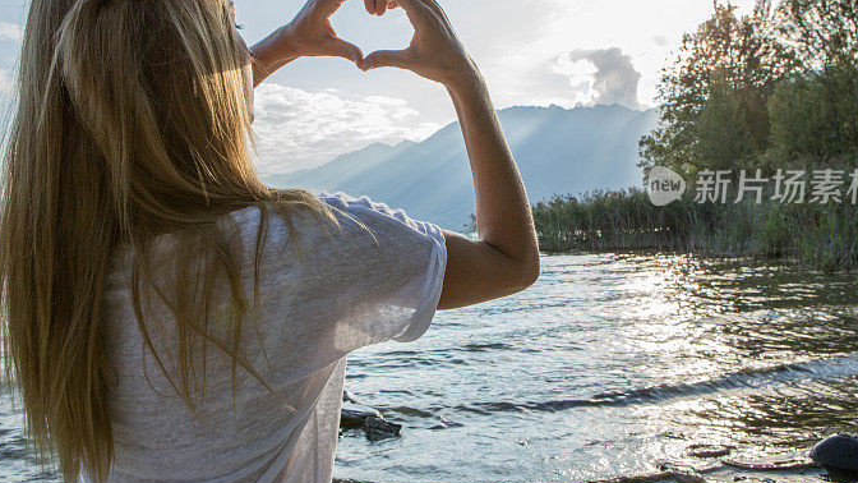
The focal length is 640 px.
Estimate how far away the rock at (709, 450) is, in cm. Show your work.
Edge pixels: (687, 449), (730, 449)
True span: about 23.6 cm
Span in pixels = 730 - 687 = 43 px
Depth = focal length * true span / span in pixels = 640 * 23.6 / 43 = 351.3 cm
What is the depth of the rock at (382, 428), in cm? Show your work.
Edge pixels: (362, 428), (401, 429)
True span: about 25.6 cm
Span in pixels = sqrt((401 - 362)^2 + (429 - 428)^2) = 39 px
Depth = focal length * true span / span in pixels = 640 * 25.6 / 39 = 420.1 cm
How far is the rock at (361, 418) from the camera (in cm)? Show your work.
Edge pixels: (340, 418), (383, 418)
True span: about 29.7 cm
Span in pixels = 383 - 340 = 43 px
Depth = focal length * true span / span in pixels = 640 * 29.7 / 43 = 442.0 cm
